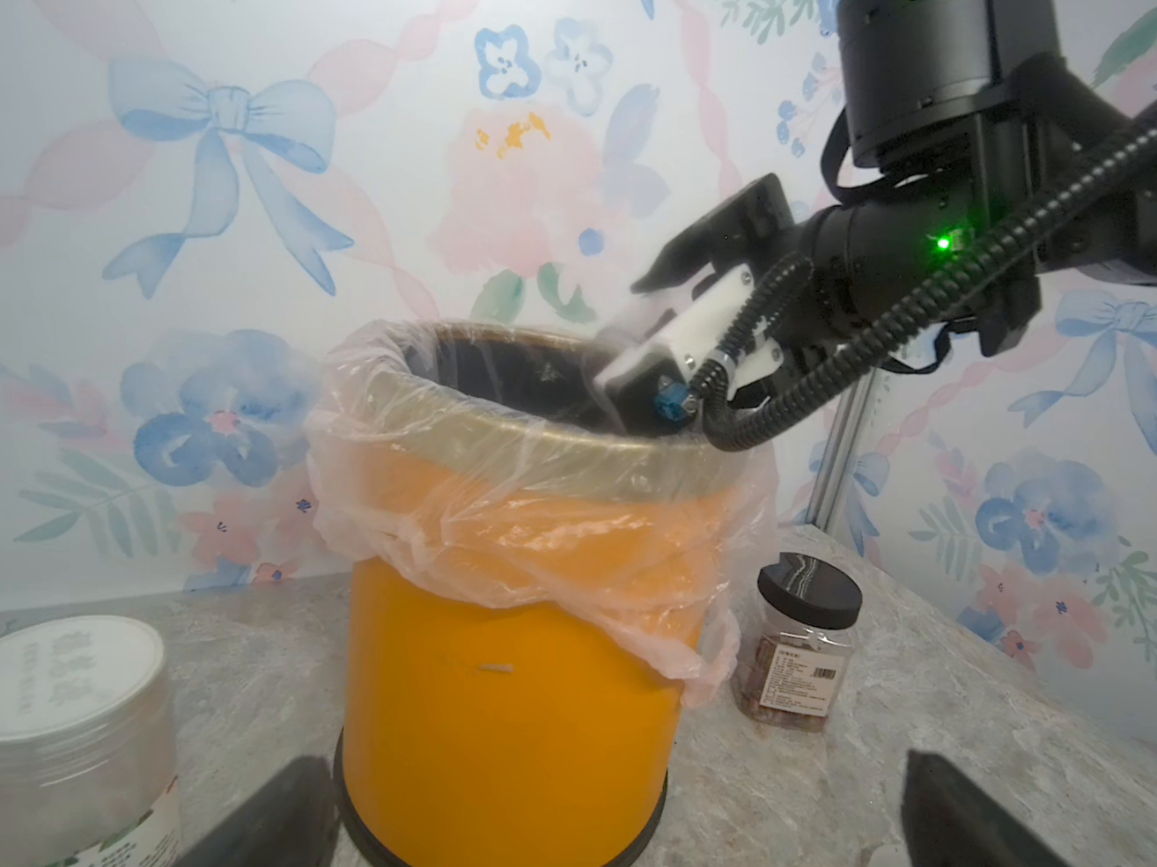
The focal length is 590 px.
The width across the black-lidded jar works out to 3.0 inches.
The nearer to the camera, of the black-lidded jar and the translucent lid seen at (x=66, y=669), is the translucent lid.
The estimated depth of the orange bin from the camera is 11.5 inches.
